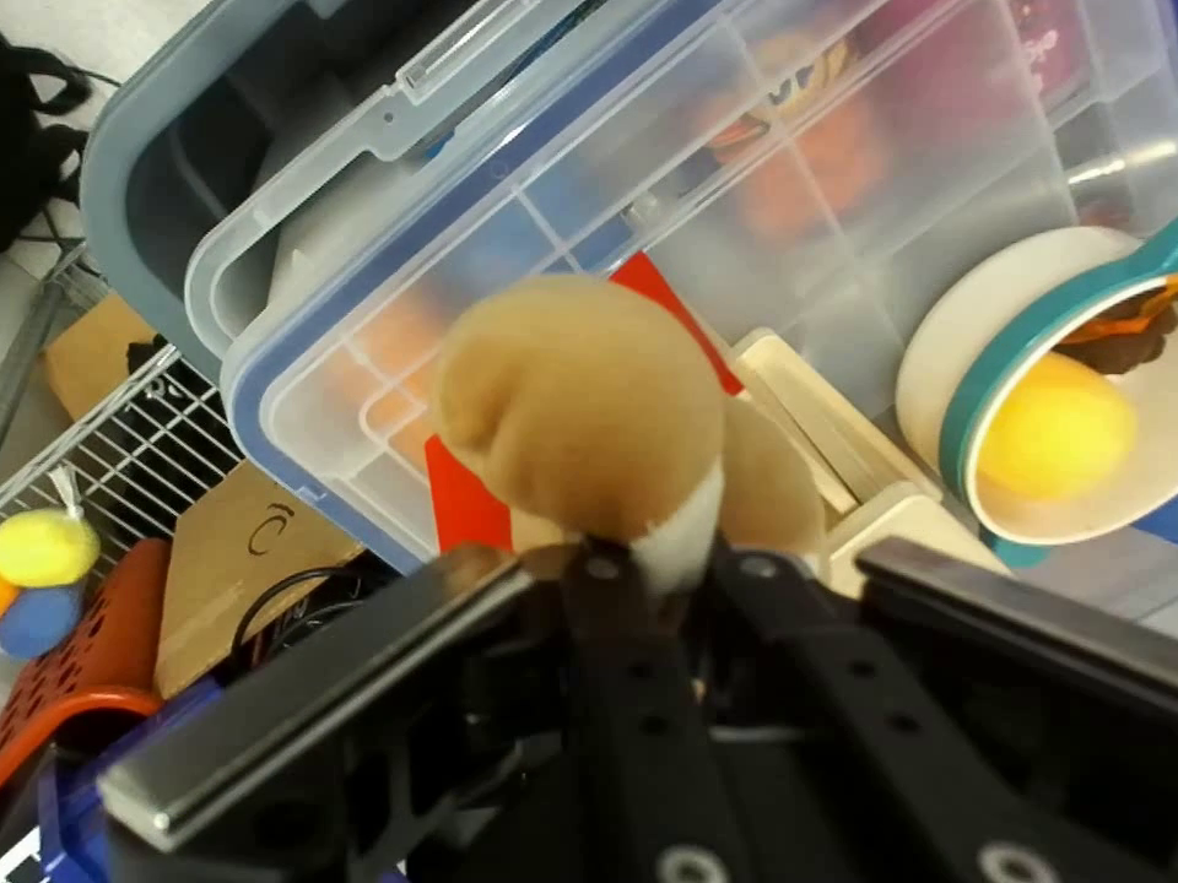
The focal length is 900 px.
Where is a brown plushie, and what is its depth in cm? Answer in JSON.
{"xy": [593, 424], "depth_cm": 14.7}
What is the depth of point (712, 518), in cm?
14.3
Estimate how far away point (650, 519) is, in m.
0.141
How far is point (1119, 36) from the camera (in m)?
0.331
